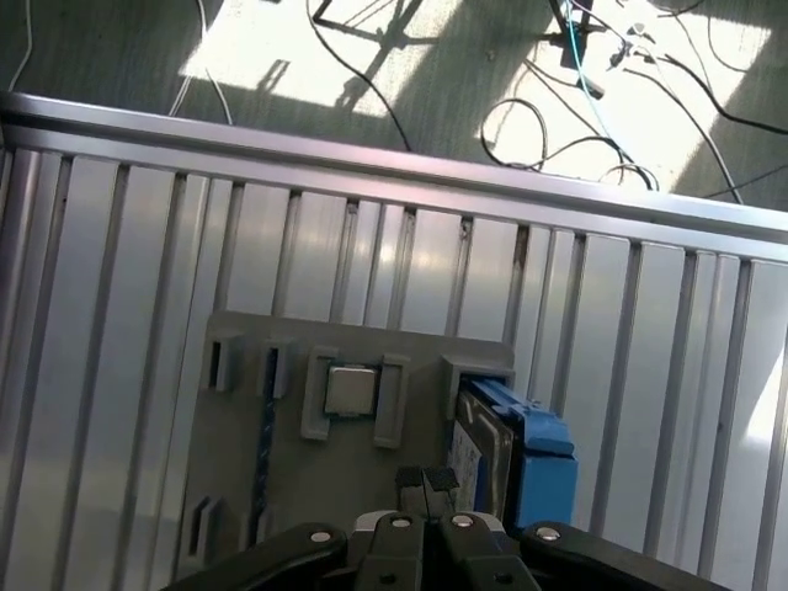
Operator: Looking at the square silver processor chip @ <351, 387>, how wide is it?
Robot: ~3.1 centimeters.
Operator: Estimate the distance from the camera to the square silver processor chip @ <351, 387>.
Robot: ~31.6 centimeters.
